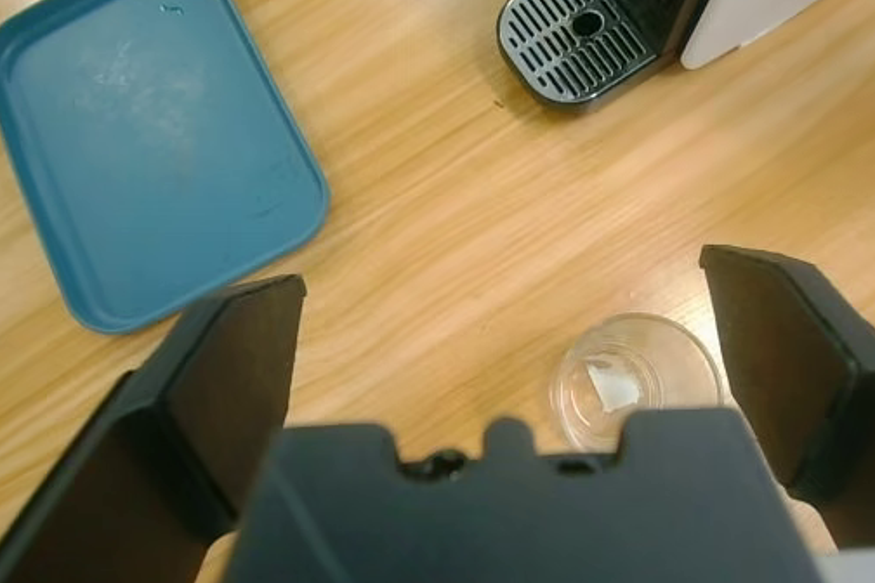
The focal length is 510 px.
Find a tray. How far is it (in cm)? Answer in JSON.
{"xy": [169, 176], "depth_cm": 32.7}
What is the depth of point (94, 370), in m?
0.312
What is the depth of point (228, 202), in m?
0.324
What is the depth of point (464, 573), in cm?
4.5
